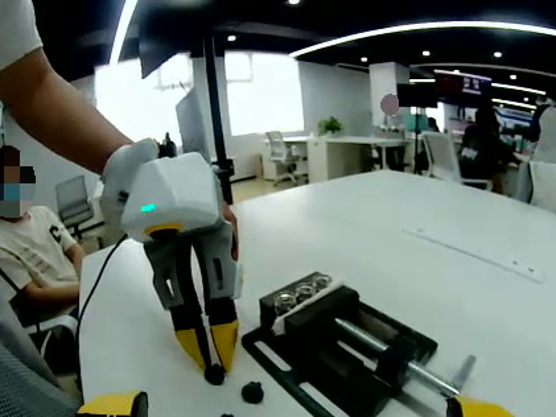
**Question:** Which is at a greater distance from the camera, the spot at 452,165 or the spot at 275,209?
**Answer:** the spot at 452,165

**Question:** Which is closest to the camera between the spot at 387,143 and the spot at 258,224?
**Answer:** the spot at 258,224

**Question:** What's the distance from my viewpoint to the spot at 287,96 in cm?
**Answer:** roughly 511.1 centimeters

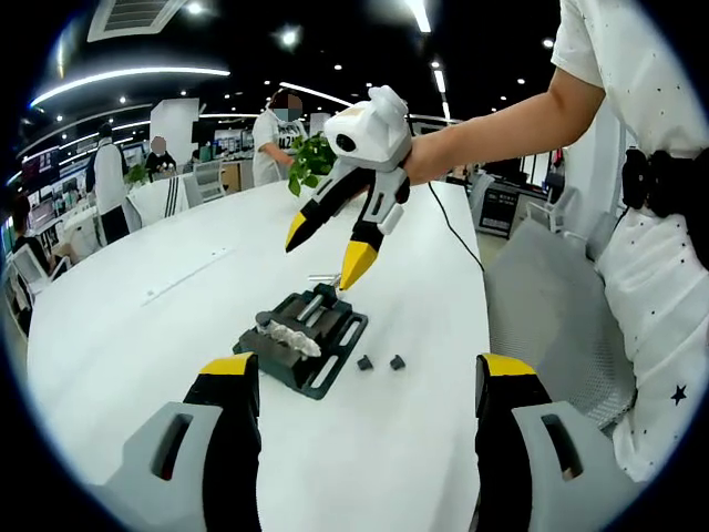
**Question:** Which is at a greater distance from the camera, the spot at 280,190 or the spot at 202,331?
**Answer:** the spot at 280,190

**Question:** Which is closest to the camera between the spot at 351,151 and the spot at 463,242?
**Answer:** the spot at 351,151

**Question:** What's the distance from my viewpoint to the spot at 497,194 in cm?
**Answer:** roughly 274.7 centimeters

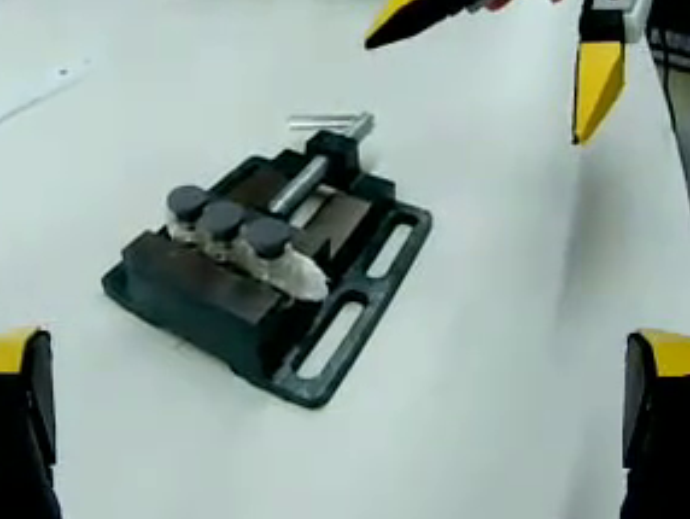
**Question:** Which is at a greater distance from the camera, the spot at 483,346 or the spot at 430,107?
**Answer:** the spot at 430,107

**Question:** Which is closest to the camera between the spot at 196,199 and the spot at 529,83?
**Answer:** the spot at 196,199

**Question:** What's the distance from my viewpoint to the spot at 312,203 in cm?
**Answer:** roughly 29.6 centimeters

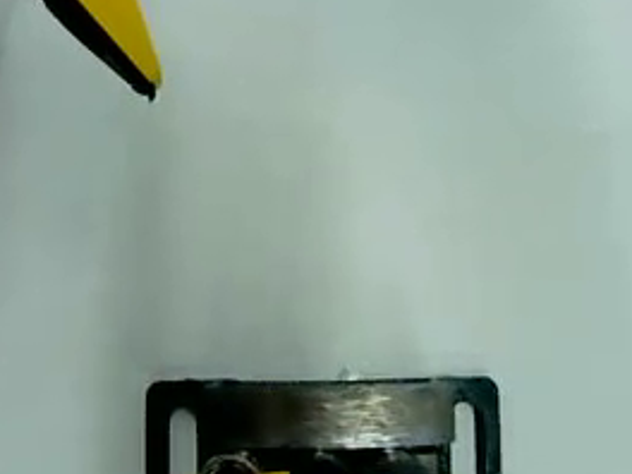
**Question:** Which is at a greater distance from the camera, the spot at 592,156 or the spot at 503,424?
**Answer:** the spot at 592,156

**Question:** Which is closest to the camera between the spot at 259,436 and the spot at 544,329?
**Answer:** the spot at 259,436

**Question:** What's the distance from my viewpoint to the spot at 458,326 in cm?
**Answer:** roughly 20.4 centimeters

